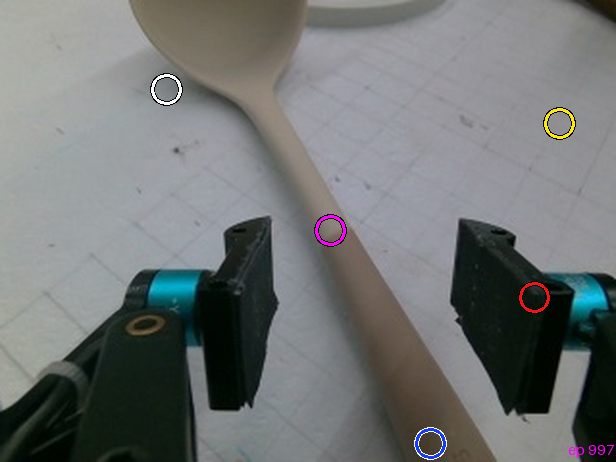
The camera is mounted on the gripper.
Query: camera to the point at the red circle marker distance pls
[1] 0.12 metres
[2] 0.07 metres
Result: 2
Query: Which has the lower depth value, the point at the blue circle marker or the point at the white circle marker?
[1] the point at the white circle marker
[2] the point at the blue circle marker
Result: 2
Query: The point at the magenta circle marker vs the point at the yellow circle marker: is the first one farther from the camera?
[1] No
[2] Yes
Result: 1
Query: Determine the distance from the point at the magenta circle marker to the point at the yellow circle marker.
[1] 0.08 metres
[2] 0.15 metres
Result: 2
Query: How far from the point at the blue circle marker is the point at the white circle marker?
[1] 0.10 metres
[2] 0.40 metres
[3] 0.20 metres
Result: 3
